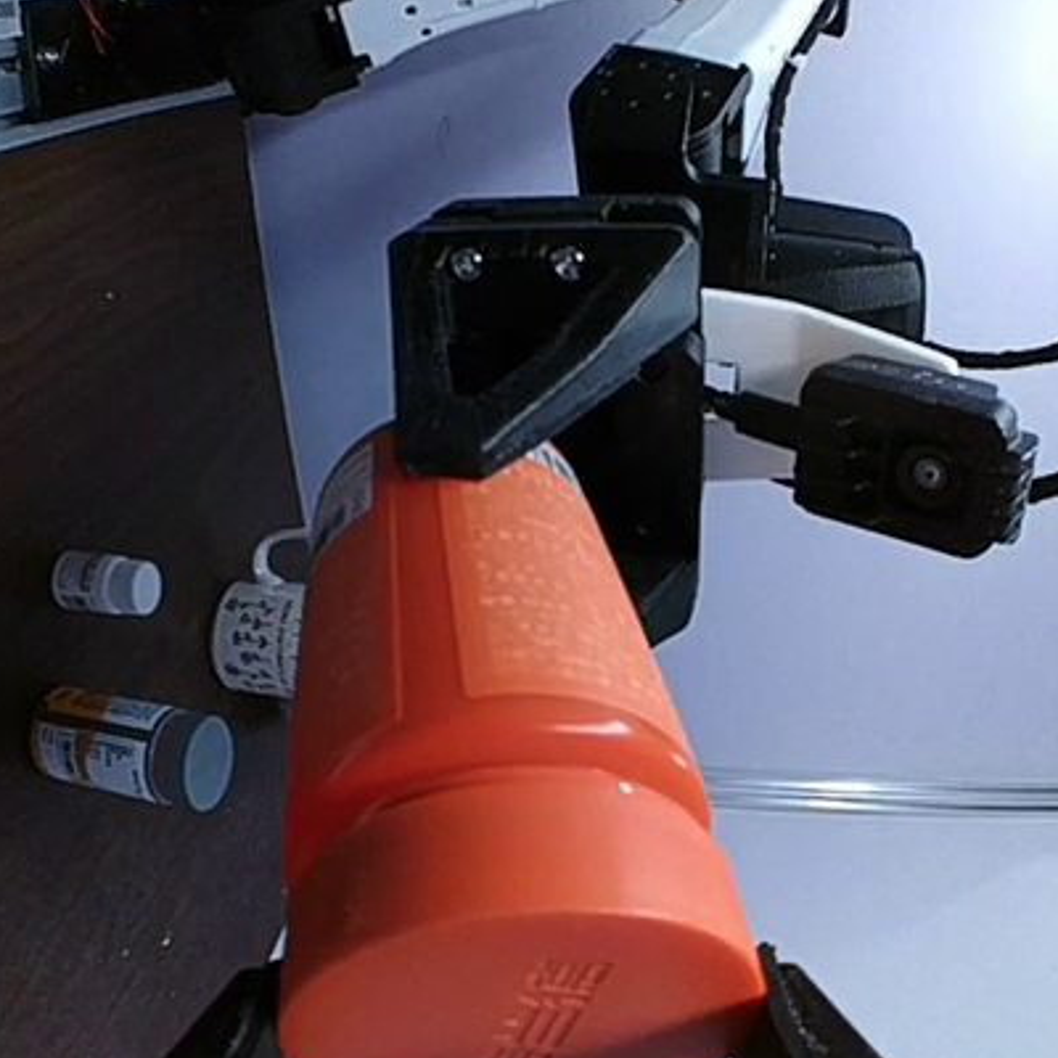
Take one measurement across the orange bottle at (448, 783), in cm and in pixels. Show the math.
Actual size ≈ 4.6 cm
Opposite edges: (291, 778), (704, 792)
Size in the image = √((704 − 291)² + (792 − 778)²) = 413 px
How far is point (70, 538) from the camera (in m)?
0.476
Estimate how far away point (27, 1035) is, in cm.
41.9
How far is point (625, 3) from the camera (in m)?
0.576
